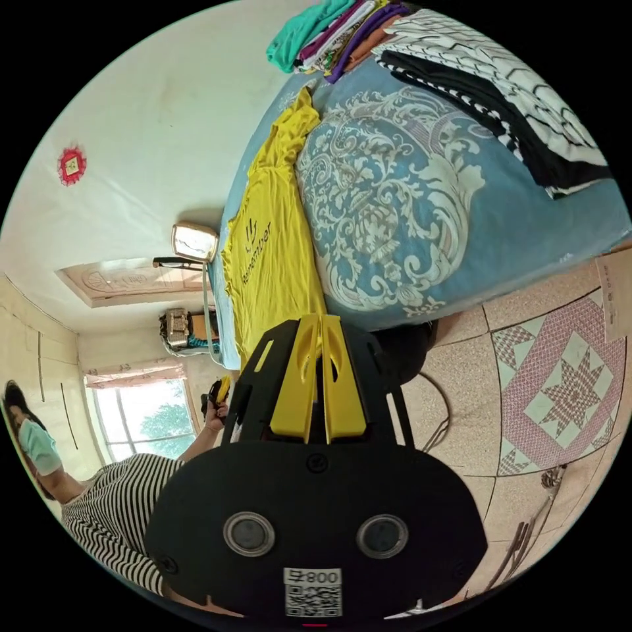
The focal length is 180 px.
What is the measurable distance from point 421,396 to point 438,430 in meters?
0.212

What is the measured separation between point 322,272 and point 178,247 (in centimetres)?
168.9

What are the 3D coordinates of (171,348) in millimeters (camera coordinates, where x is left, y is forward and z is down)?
(2525, 2570, 485)

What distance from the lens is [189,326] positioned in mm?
2717

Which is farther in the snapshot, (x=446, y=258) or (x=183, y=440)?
(x=183, y=440)

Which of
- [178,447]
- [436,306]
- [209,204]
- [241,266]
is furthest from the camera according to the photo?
[178,447]

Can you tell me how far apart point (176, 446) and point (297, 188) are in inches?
189.85

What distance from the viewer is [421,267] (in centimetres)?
19.5

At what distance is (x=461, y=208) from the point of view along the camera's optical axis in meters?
0.139

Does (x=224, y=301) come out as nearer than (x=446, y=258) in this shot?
No

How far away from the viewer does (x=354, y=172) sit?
9.79 inches

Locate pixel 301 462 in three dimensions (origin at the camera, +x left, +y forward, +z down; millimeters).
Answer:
(5, 44, 41)

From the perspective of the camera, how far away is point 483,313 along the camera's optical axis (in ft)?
1.769

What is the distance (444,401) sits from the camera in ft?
2.305

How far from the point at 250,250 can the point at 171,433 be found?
4374mm

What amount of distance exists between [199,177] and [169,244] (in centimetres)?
80.7

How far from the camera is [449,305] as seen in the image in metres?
0.220

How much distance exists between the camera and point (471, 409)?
23.18 inches

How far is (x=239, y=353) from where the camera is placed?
0.827m

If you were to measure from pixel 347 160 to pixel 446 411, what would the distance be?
3.322 ft

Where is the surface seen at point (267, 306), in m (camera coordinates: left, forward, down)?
(0.153, 0.546, -0.042)

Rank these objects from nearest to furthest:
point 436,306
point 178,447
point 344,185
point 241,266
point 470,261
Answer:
point 470,261 < point 436,306 < point 344,185 < point 241,266 < point 178,447

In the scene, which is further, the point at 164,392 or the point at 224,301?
the point at 164,392
